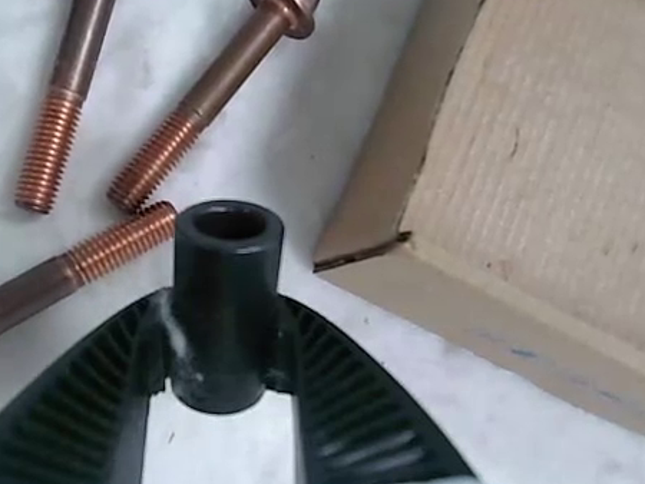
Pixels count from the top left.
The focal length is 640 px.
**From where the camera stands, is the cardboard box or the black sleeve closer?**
The black sleeve.

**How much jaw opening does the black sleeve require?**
roughly 22 millimeters

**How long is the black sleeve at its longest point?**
I'd say 43 millimeters.

